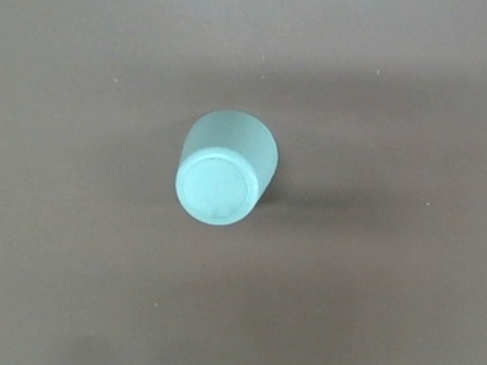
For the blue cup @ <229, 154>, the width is 6 cm.
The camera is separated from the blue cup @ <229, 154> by 37 cm.
